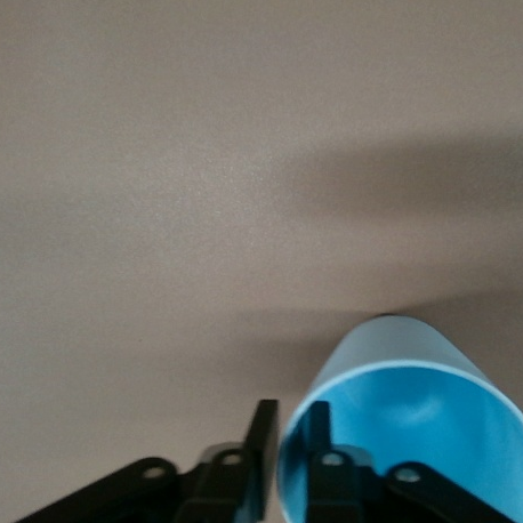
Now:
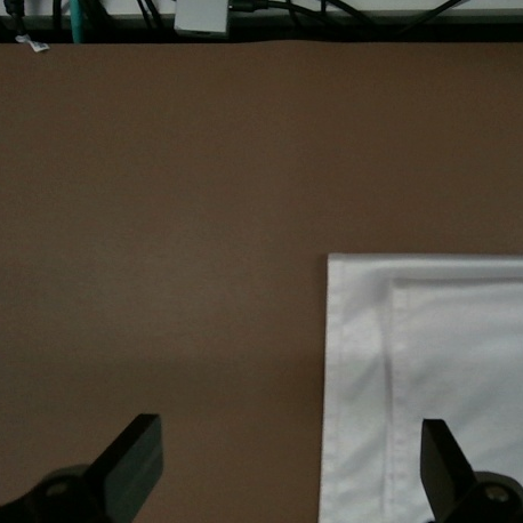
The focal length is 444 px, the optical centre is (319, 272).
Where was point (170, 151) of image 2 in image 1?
out of view
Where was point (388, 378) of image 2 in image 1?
out of view
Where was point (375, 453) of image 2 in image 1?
out of view
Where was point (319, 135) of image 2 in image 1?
out of view
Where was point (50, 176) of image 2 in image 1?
out of view
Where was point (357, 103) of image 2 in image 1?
out of view
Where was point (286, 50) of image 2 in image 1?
out of view
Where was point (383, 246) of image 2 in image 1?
out of view
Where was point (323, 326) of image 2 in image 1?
out of view
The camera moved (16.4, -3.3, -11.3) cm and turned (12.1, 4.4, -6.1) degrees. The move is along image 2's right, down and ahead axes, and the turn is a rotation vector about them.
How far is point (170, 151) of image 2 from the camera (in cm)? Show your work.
Same point in image 1: out of view, so can't triangulate
Depth ≈ 31.0 cm
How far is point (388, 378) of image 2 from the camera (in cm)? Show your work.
Same point in image 1: out of view, so can't triangulate
Depth ≈ 29.6 cm
